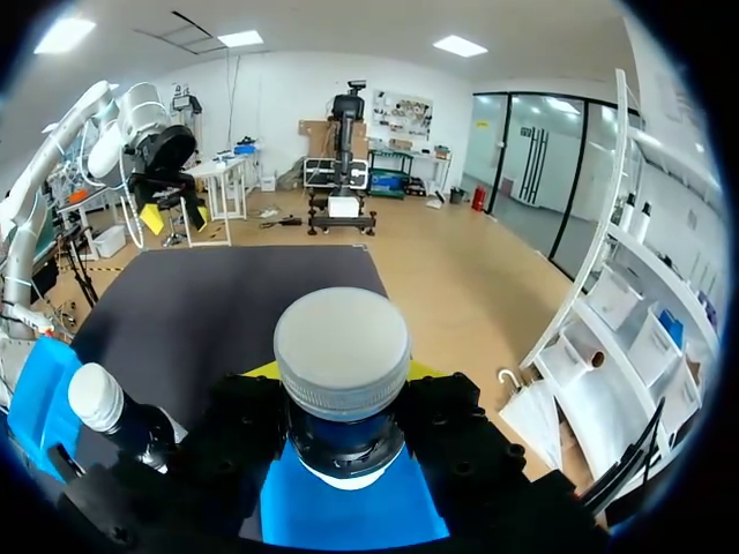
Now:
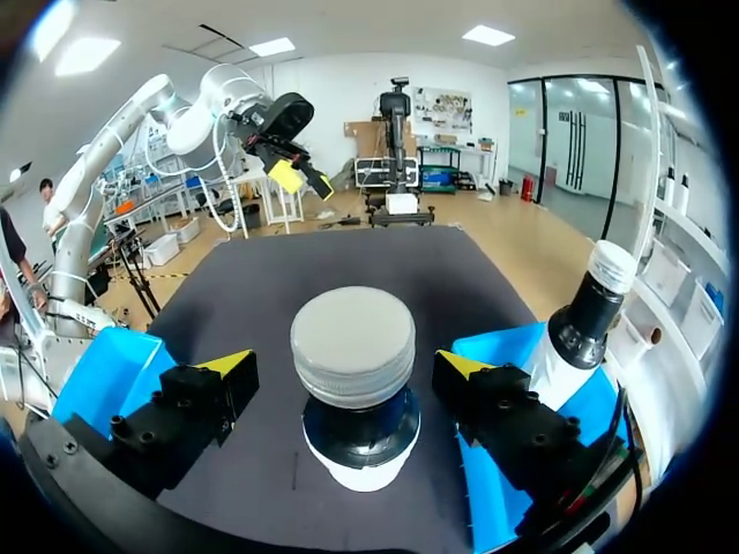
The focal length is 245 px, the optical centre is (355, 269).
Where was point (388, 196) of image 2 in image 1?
[330, 199]
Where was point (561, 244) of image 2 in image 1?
[507, 256]
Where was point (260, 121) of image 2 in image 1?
[146, 156]
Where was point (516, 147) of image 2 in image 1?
[473, 157]
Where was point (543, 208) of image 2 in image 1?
[493, 218]
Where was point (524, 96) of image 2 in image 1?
[488, 108]
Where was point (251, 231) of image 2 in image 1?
[192, 228]
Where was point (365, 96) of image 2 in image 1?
[325, 95]
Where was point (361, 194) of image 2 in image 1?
[305, 194]
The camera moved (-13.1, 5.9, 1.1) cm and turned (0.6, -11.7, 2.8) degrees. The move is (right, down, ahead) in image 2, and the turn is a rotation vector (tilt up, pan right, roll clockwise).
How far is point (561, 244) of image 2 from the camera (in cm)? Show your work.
Match in image 1: (507, 256)
Lens distortion: too large to triangulate
Depth by eye ≈ 202.3 cm
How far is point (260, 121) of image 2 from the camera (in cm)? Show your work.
Match in image 1: (146, 156)
Lens distortion: too large to triangulate
Depth by eye ≈ 29.0 cm
